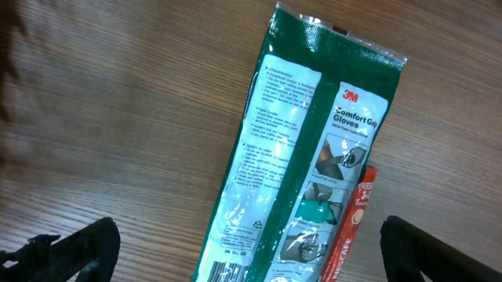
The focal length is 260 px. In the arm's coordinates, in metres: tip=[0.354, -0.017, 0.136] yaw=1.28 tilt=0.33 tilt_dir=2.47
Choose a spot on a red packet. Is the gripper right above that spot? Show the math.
Red packet: pixel (356, 207)
Spot straight below the gripper: (232, 155)
Gap right in the image ≈ 0.123 m
Gap up in the image ≈ -0.055 m
Image right, in the arm's axes = (cos(yaw), sin(yaw)) = (cos(1.28), sin(1.28)) = (0.287, 0.958)
Image up, in the arm's axes = (-sin(yaw), cos(yaw)) = (-0.958, 0.287)
Move = gap right × image right + gap up × image up = 0.123 × (0.287, 0.958) + (-0.055) × (-0.958, 0.287) = (0.088, 0.102) m
Goal = tip + move = (0.354, -0.017) + (0.088, 0.102) = (0.442, 0.085) m
Distance to move = √(0.088² + 0.102²) = 0.135 m
Lined up (within 0.02 m)? 0.135 ≥ 0.02, so no
